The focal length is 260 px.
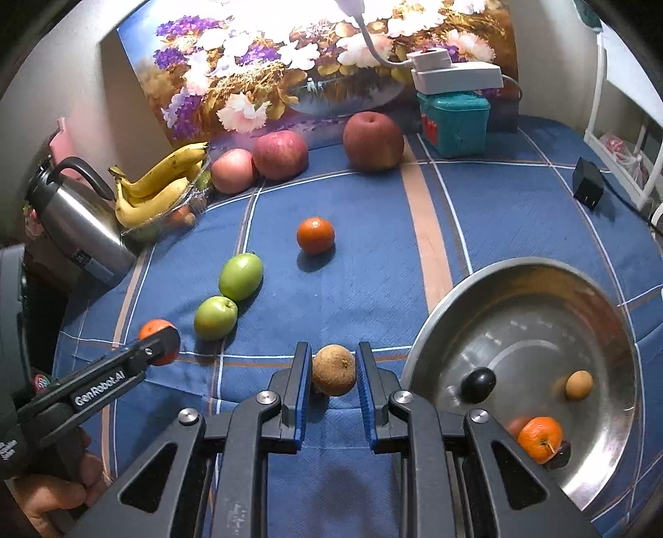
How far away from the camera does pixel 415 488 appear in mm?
42

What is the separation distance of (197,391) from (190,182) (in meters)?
0.285

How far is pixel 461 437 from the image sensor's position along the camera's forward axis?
6.3 cm

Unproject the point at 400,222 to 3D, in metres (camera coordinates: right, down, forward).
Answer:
(0.070, -0.062, 0.242)

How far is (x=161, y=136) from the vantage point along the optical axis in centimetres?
31.5

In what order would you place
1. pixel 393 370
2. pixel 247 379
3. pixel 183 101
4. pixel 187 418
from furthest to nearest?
pixel 183 101
pixel 247 379
pixel 393 370
pixel 187 418

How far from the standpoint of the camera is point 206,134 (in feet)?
1.068

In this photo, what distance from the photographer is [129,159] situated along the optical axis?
33.5 cm

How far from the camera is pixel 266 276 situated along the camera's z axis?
25.5cm

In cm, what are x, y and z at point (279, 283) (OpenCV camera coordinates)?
(-5.0, -0.1, 24.6)

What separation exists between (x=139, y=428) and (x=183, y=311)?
0.163 m

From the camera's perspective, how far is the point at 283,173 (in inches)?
12.29

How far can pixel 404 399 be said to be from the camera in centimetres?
7.7

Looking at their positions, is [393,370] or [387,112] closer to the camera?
[393,370]

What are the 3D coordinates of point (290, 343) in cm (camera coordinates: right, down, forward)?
(-3.4, 5.1, 21.2)

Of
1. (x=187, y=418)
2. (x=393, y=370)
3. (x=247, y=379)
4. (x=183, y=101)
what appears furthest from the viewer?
(x=183, y=101)

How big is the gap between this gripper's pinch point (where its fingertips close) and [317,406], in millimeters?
79

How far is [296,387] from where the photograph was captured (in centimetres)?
8.5

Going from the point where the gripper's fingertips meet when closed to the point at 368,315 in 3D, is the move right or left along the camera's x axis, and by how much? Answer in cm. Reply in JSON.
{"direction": "right", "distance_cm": 3.0}

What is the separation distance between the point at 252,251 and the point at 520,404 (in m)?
0.295

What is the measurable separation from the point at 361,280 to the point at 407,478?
18.3 cm

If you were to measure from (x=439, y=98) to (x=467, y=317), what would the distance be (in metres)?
0.246

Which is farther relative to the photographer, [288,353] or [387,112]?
[387,112]

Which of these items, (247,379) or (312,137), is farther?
(312,137)

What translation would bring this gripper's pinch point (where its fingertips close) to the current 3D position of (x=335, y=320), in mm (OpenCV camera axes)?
(3, -6, 83)

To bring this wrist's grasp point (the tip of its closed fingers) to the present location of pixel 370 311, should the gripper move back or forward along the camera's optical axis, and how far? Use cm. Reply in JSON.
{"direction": "forward", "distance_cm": 7.9}

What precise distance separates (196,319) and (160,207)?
20.8 cm
